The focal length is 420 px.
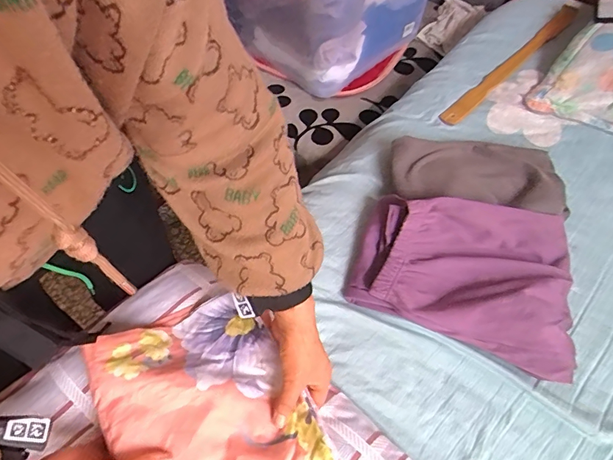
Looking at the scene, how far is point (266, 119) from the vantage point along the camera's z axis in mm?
345

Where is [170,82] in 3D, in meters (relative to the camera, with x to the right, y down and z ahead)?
(-0.078, -0.085, 0.243)

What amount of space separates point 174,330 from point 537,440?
1.575ft

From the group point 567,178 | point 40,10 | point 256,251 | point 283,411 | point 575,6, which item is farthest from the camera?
point 575,6

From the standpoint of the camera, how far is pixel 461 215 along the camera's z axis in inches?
24.48

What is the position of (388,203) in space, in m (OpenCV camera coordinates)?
(0.128, -0.042, 0.656)

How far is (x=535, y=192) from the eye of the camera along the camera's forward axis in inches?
25.23

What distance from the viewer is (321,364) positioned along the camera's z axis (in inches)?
18.80

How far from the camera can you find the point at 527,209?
63.1 centimetres

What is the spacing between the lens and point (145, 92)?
0.813 ft

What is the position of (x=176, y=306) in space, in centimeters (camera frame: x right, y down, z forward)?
(-18.0, 10.6, 58.3)

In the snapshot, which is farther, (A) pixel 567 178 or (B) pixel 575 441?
(A) pixel 567 178

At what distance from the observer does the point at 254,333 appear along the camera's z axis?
53.2cm

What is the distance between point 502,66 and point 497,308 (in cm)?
49.4

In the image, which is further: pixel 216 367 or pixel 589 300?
pixel 589 300

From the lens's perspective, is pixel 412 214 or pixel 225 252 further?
pixel 412 214

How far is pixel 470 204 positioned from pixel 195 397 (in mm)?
460

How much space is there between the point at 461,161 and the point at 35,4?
2.077 feet

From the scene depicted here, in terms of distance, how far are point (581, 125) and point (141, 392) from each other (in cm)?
80.4

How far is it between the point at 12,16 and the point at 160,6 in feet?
0.210

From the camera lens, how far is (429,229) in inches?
24.74

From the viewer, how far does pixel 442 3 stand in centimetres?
107.5

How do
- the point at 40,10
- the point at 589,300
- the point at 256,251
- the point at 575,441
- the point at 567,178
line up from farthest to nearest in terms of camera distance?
1. the point at 567,178
2. the point at 589,300
3. the point at 575,441
4. the point at 256,251
5. the point at 40,10
